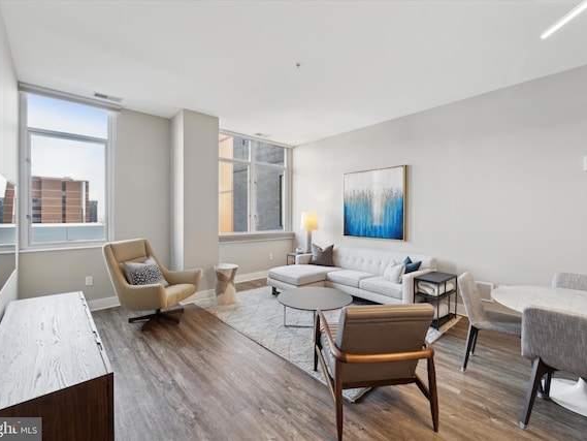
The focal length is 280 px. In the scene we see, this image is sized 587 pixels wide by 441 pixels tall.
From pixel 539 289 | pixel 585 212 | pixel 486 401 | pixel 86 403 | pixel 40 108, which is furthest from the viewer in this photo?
pixel 40 108

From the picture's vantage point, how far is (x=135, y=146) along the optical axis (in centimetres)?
424

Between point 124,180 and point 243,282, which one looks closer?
point 124,180

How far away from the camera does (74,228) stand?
3.85m

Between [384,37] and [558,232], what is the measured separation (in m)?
2.75

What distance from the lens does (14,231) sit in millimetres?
2137

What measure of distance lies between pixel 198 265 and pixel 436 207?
3.64 metres

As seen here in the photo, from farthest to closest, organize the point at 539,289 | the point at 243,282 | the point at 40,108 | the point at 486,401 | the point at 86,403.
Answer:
the point at 243,282 → the point at 40,108 → the point at 539,289 → the point at 486,401 → the point at 86,403

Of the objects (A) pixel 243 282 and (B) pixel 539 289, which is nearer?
(B) pixel 539 289

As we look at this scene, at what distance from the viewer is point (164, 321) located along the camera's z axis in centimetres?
347

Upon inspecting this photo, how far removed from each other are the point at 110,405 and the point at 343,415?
1340 mm

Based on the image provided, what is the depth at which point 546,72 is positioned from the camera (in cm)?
294

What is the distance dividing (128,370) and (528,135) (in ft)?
15.6

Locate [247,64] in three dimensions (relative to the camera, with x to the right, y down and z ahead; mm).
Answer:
(-471, -1592, 2870)

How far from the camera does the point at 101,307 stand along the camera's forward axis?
3.94 m

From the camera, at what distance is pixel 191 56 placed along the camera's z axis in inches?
108

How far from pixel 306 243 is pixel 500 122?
3606mm

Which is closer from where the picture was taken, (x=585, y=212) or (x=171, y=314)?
(x=585, y=212)

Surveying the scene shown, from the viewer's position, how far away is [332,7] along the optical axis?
6.78 feet

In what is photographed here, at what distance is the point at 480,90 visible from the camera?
133 inches

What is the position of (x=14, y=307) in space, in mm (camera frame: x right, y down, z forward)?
(-2254, 703, 2323)

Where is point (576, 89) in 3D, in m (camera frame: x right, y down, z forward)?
(2.95, -1.37, 2.84)

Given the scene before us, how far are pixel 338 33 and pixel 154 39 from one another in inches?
63.8
